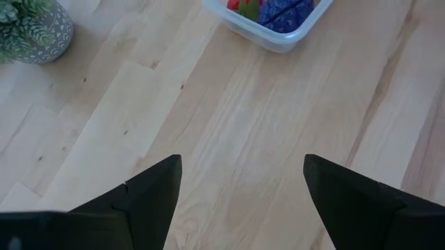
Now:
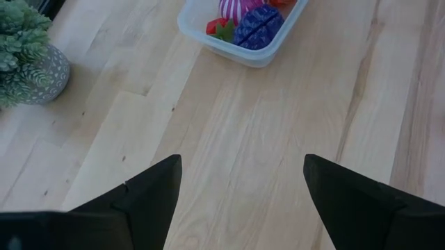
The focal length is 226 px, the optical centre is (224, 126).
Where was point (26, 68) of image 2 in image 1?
[27, 22]
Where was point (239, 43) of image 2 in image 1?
[264, 23]
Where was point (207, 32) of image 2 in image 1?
[229, 7]
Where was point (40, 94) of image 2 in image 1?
[40, 53]
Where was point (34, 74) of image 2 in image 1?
[35, 30]
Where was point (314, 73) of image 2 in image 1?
[336, 67]
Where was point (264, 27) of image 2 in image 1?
[293, 9]
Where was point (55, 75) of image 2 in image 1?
[58, 34]
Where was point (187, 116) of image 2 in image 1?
[196, 96]
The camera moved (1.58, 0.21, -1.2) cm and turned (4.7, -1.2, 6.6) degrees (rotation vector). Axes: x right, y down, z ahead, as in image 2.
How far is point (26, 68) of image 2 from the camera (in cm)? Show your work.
Match in image 1: (27, 22)
Lens distortion: small
Without the rotation = (27, 22) rotated by (-4.7, 1.2, -6.6) degrees = (32, 67)
Shift in x = 32 - 26 = 6 px, too small to triangulate
Depth by eye ≈ 25.2 cm
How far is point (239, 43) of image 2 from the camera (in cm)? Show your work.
Match in image 1: (264, 23)
Lens distortion: small
Without the rotation = (264, 23) rotated by (-4.7, 1.2, -6.6) degrees = (257, 40)
Shift in x = 257 - 239 = 18 px
Pixels from centre = 257 - 224 = 33 px
Depth = (focal length * move right - pixels from centre * move ahead) / shift = (226 * 1.58 - 33 * (-1.2)) / 18 = (357.08 - (-39.6)) / 18 = 396.68 / 18 = 22.0 cm
